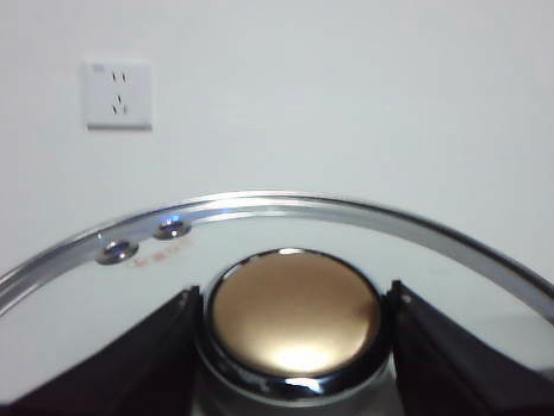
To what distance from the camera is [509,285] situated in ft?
0.757

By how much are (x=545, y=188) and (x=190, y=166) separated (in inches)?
26.55

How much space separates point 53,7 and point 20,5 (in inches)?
1.34

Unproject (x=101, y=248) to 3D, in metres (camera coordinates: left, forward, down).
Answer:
(0.072, 0.226, 0.017)

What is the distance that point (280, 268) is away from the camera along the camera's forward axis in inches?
4.90

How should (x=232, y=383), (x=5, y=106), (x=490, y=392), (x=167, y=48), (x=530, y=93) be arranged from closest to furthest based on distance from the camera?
(x=490, y=392)
(x=232, y=383)
(x=5, y=106)
(x=167, y=48)
(x=530, y=93)

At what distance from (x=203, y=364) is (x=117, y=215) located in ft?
2.093

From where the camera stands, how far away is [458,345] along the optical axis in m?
0.096

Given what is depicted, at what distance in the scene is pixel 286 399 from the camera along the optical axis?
0.326 feet

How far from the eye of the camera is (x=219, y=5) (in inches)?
27.59

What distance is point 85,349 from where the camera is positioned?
0.187 meters

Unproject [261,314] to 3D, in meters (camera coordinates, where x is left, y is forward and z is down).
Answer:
(0.003, 0.113, 0.022)

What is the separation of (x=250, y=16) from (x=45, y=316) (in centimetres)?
60.0

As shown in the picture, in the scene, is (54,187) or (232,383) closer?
(232,383)

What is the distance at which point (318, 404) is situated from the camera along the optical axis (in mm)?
100

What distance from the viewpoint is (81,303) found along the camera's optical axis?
8.03 inches

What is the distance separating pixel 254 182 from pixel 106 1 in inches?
11.85

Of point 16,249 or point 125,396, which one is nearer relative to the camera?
point 125,396

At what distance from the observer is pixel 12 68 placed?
64.2 centimetres

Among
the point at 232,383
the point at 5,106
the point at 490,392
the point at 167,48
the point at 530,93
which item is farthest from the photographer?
the point at 530,93

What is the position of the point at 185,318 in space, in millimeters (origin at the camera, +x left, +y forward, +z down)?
(19, 111, 22)

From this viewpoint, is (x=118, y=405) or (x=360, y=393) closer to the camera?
(x=118, y=405)

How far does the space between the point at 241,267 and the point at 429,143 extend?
0.802 metres
